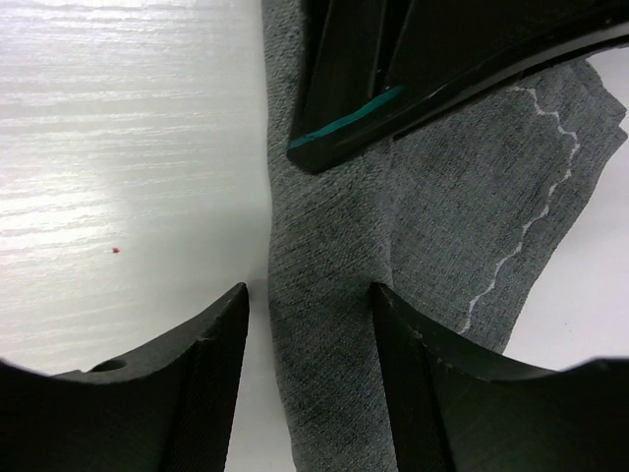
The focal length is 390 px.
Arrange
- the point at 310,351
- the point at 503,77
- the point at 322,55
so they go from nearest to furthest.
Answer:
the point at 503,77 < the point at 322,55 < the point at 310,351

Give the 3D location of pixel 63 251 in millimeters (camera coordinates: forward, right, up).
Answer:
(128, -84, -5)

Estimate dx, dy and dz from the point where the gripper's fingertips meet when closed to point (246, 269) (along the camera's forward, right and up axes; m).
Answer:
(0.001, -0.024, 0.008)

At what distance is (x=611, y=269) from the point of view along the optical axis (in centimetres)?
22.0

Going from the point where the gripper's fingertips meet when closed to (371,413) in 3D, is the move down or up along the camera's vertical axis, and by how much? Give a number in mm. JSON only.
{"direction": "down", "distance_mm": 49}

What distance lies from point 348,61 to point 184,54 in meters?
0.061

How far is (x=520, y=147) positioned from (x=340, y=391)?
135 millimetres

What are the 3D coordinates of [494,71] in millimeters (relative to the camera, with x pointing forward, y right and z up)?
(71, 34, 31)

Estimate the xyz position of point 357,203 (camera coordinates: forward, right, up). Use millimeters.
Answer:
(128, 15, 11)

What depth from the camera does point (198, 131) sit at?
0.433ft

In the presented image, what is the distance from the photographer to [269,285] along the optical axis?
14.7 centimetres

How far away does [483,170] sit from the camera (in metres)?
0.172

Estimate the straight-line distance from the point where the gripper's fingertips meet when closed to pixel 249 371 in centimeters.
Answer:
4.5

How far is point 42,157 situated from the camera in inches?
4.69

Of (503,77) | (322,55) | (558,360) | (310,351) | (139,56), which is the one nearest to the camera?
(503,77)

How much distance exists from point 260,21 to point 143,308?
110mm

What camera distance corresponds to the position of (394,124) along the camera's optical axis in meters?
0.093

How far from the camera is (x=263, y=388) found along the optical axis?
16.6 centimetres

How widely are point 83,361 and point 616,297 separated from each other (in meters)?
0.281

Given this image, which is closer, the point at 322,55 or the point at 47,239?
the point at 322,55

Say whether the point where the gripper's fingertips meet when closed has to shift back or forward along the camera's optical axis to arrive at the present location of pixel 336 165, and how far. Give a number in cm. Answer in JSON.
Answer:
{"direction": "back", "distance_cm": 3.4}

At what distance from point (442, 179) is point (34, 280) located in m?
0.160

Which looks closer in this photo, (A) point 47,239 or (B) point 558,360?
(A) point 47,239

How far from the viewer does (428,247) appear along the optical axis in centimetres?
17.3

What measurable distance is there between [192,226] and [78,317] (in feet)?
0.167

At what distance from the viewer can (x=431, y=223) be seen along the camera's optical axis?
0.559 ft
